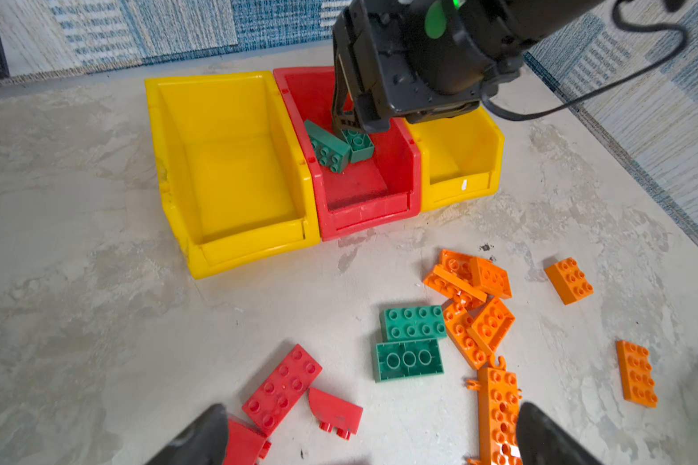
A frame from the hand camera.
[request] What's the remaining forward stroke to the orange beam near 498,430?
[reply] About 4.4 in
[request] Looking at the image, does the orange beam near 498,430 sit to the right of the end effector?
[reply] Yes
